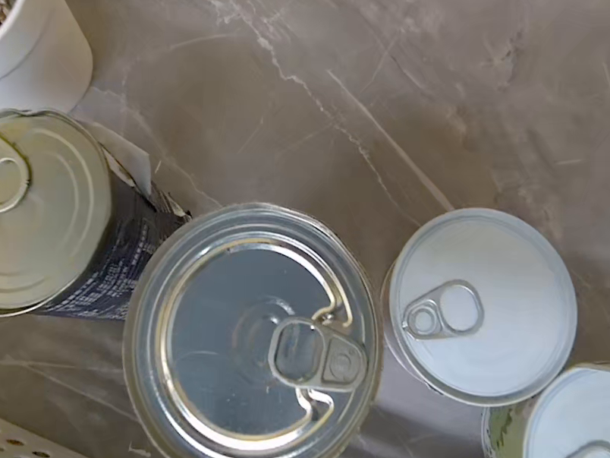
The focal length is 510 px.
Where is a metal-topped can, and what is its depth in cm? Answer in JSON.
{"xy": [252, 333], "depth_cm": 17.4}
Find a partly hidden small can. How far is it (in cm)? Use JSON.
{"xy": [44, 229], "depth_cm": 19.0}
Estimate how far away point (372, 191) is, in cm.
29.3
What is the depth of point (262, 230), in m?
0.180
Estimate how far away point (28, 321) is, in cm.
29.1
